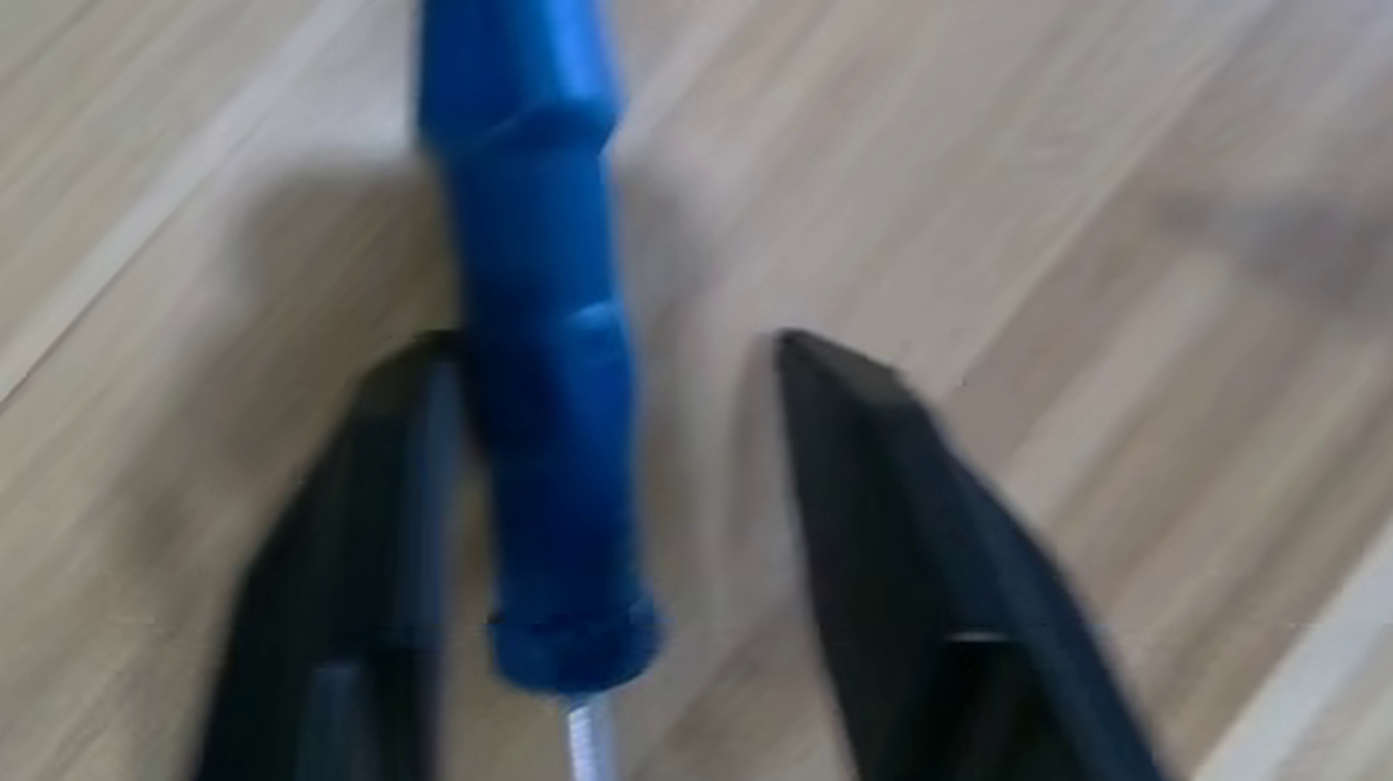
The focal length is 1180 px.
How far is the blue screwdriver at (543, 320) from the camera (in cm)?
11.8
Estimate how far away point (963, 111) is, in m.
0.139
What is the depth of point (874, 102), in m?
0.138
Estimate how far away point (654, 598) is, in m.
0.138
